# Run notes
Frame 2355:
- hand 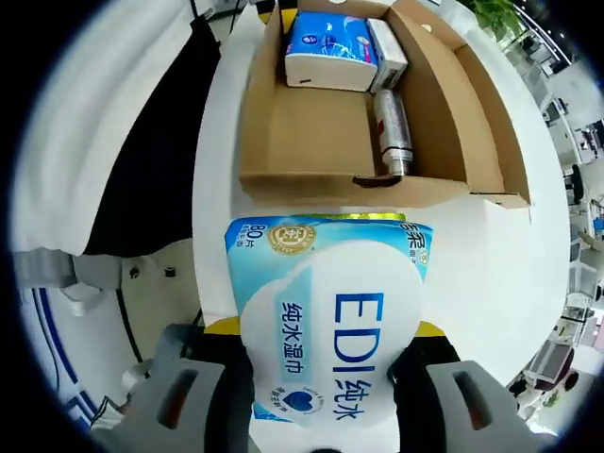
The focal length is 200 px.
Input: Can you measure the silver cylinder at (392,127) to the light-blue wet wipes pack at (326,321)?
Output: 18.4 cm
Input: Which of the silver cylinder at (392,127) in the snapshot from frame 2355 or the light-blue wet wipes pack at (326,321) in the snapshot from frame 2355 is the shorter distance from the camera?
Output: the light-blue wet wipes pack
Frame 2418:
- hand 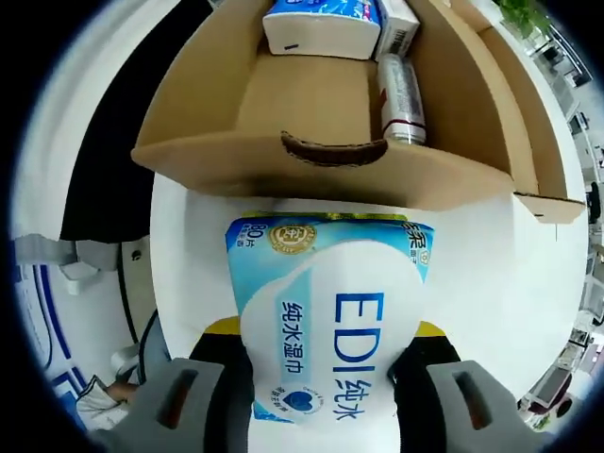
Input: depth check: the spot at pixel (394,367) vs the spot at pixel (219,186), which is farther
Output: the spot at pixel (219,186)
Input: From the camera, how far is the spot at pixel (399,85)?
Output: 10.9 cm
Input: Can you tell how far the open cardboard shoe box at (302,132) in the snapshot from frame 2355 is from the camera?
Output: 19.1 cm
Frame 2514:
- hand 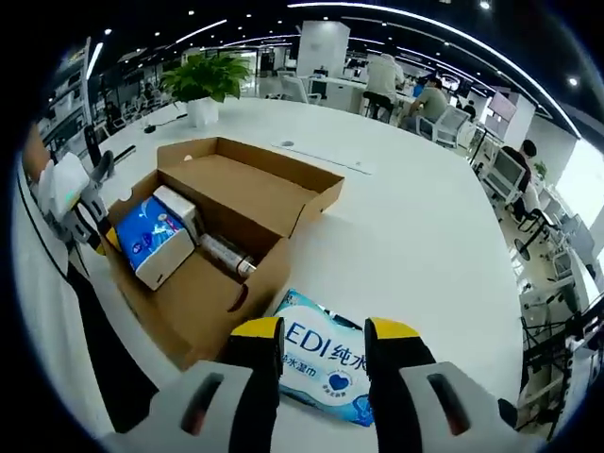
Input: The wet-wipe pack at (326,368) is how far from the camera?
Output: 13.5 cm
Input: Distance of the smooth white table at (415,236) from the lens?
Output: 34.8 cm
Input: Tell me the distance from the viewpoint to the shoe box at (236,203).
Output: 22.4 cm
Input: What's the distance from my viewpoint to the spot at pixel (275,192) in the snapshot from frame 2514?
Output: 28.4 cm
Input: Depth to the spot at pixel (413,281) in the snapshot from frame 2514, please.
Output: 28.0 cm
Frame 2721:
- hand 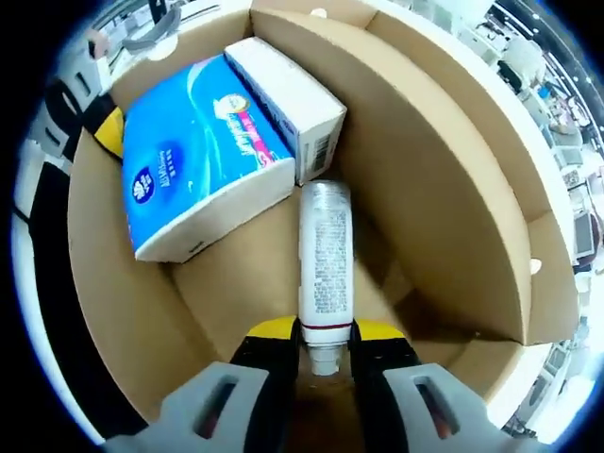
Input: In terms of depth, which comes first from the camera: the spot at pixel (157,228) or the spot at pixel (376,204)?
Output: the spot at pixel (157,228)
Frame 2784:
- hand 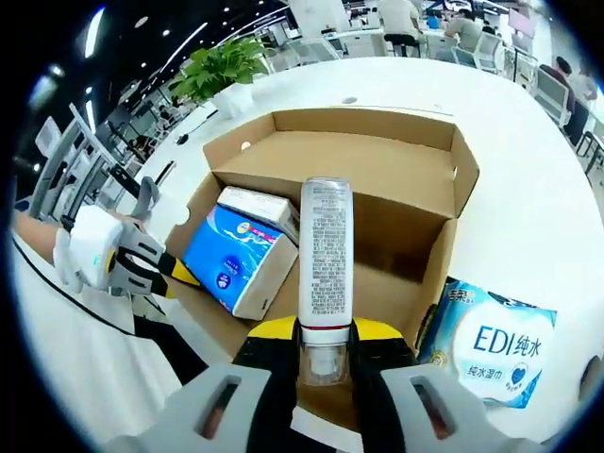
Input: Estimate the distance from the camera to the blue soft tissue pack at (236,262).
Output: 18.8 cm
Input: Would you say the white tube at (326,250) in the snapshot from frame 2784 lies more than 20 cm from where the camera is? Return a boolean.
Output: false
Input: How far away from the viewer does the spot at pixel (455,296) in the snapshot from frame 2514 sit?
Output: 26.4 cm
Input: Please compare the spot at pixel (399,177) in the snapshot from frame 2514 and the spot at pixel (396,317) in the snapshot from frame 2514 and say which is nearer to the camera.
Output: the spot at pixel (396,317) in the snapshot from frame 2514
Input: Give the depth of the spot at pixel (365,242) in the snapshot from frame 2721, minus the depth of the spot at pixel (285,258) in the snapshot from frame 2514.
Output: -7.3 cm
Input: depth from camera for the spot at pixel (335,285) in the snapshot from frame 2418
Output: 6.4 cm
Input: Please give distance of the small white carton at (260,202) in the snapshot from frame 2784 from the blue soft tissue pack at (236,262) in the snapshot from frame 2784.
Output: 7.1 cm
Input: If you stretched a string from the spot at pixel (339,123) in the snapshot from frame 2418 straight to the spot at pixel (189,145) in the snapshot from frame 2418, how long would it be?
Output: 12.1 cm
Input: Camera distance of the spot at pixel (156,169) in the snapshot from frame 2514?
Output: 25.1 cm
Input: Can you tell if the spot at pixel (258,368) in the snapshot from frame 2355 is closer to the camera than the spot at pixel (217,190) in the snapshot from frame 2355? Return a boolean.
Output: true
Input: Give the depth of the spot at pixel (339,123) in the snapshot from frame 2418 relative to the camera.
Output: 13.7 cm
